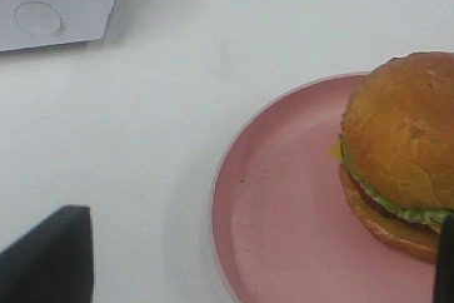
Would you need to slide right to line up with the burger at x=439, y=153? Yes.
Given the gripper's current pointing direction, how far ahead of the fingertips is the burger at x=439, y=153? 18.5 centimeters.
